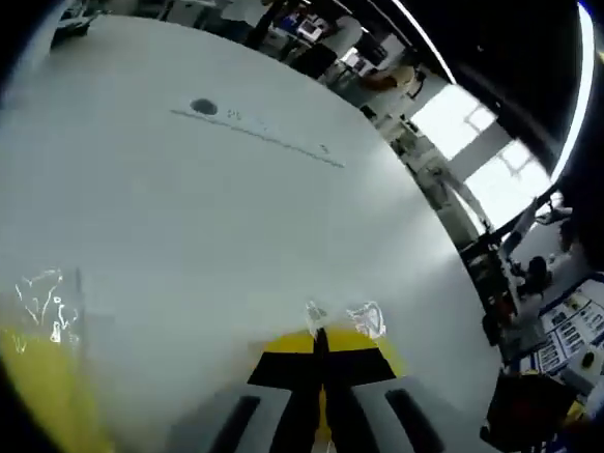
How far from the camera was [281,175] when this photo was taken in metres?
0.257

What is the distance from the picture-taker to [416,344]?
214 mm

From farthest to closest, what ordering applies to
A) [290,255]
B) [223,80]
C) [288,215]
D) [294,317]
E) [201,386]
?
[223,80] > [288,215] > [290,255] > [294,317] > [201,386]

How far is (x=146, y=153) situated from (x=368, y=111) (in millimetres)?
2178

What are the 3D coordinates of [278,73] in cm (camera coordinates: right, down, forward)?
(-8.2, -46.9, 55.2)

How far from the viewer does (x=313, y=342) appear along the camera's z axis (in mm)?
96

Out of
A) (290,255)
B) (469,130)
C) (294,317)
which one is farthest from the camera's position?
(469,130)

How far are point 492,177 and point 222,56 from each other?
198.73 inches

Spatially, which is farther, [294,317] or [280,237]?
[280,237]

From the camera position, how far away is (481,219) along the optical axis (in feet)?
10.452

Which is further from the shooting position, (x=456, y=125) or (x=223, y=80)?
(x=456, y=125)

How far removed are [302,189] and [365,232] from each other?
0.105 meters

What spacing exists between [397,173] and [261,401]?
2.146 ft

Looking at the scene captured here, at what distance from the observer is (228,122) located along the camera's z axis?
0.255 metres

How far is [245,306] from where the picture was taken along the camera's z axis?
5.73 inches

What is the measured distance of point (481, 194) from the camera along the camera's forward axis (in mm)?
3411

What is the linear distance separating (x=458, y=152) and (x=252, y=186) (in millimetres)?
5302

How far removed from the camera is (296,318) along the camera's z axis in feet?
0.530

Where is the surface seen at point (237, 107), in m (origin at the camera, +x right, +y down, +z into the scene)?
(-0.102, -0.182, 0.292)

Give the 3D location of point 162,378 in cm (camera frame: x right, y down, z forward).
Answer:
(-8.4, 8.7, 8.4)

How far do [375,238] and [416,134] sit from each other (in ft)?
16.045

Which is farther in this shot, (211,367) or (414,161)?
(414,161)

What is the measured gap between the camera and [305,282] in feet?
0.615
